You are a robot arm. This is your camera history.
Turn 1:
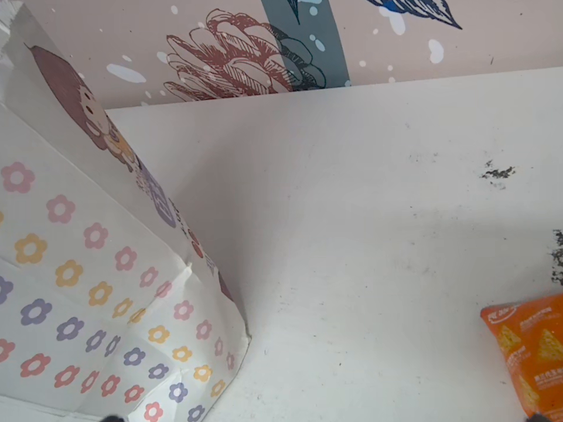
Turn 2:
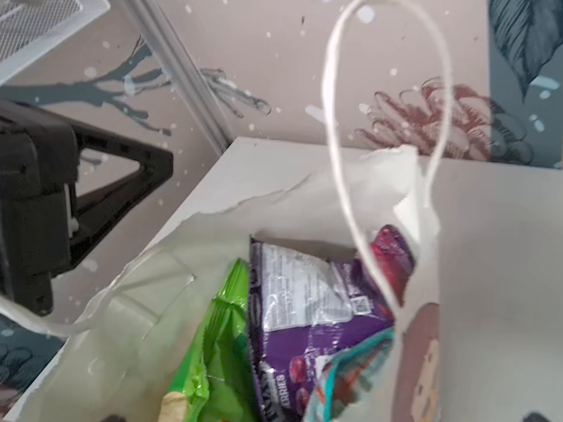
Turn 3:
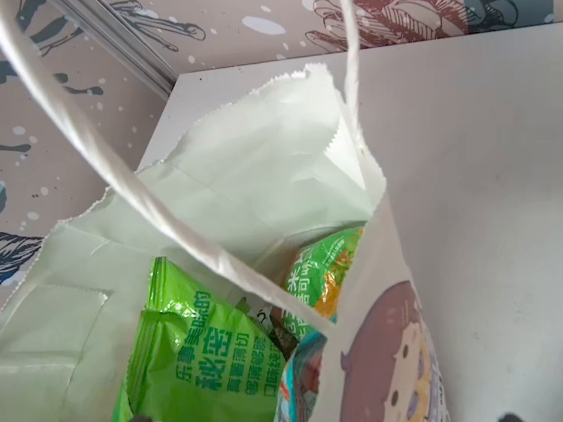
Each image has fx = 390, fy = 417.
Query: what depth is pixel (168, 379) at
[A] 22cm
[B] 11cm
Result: A
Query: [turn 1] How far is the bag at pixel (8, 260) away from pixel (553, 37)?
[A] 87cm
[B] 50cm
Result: B
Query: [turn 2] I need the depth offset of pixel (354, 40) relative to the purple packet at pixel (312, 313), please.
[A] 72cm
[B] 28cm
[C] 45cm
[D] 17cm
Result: B
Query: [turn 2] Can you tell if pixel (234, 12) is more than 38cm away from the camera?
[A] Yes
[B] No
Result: A
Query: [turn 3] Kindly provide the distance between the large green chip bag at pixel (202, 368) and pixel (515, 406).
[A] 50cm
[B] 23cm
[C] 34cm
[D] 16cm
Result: B
